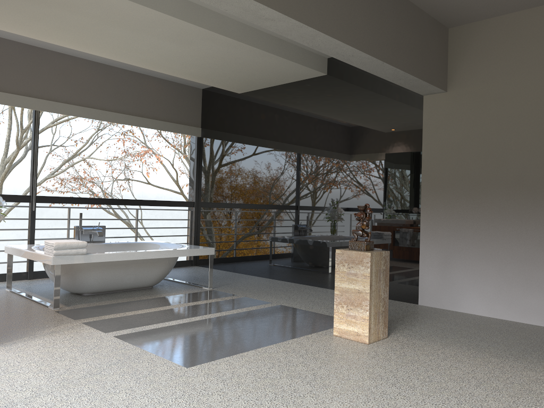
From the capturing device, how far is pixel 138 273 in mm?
5351

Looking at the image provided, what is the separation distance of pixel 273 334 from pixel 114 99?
460 centimetres

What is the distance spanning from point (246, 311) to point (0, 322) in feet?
6.97

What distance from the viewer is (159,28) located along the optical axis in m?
4.74

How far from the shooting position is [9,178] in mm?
7152

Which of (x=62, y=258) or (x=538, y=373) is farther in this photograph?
(x=62, y=258)

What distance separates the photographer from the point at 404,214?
210 inches

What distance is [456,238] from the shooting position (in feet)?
16.2

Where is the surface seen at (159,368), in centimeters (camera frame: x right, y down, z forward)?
(-70, 105, 292)

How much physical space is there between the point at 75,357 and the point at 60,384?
0.47m

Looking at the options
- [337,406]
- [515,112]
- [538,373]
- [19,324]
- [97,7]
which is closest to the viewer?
[337,406]

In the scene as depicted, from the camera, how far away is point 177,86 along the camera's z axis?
7634mm

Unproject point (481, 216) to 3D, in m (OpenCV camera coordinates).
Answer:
(2.12, 0.17, 4.75)

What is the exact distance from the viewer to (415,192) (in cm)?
526

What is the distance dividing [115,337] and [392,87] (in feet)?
13.1

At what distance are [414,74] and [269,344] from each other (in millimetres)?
2844

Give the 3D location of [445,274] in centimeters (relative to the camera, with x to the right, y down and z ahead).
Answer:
(184, 80, 499)

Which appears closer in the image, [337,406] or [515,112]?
[337,406]

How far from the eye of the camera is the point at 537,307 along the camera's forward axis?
4381mm

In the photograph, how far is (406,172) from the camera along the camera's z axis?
534 centimetres

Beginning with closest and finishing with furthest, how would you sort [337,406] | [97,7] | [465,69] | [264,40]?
[337,406] < [97,7] < [465,69] < [264,40]

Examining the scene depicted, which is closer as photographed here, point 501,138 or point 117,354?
point 117,354

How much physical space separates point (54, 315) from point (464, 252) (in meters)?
4.01
